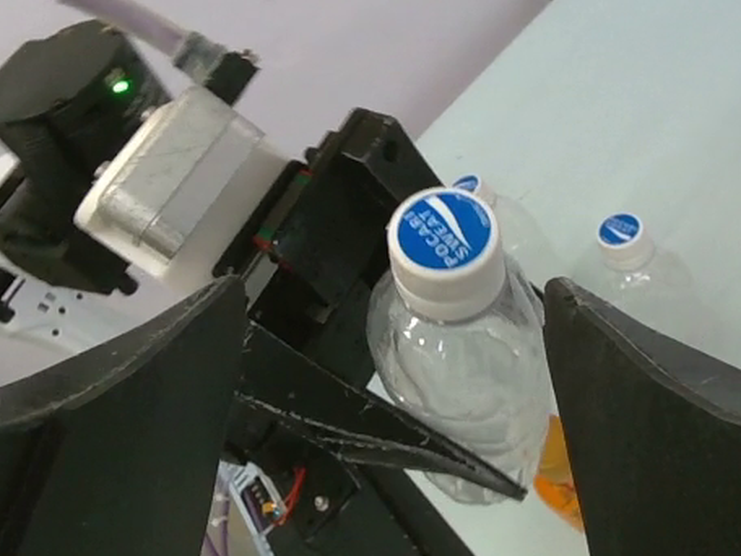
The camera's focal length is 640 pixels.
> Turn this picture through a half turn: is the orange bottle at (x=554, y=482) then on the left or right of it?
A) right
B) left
B
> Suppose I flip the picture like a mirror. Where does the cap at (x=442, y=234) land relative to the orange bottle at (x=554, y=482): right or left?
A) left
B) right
B
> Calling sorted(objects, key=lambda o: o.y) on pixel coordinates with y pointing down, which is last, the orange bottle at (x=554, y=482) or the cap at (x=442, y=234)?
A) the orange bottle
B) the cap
A
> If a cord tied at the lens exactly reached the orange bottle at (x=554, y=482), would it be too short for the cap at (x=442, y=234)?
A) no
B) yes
A
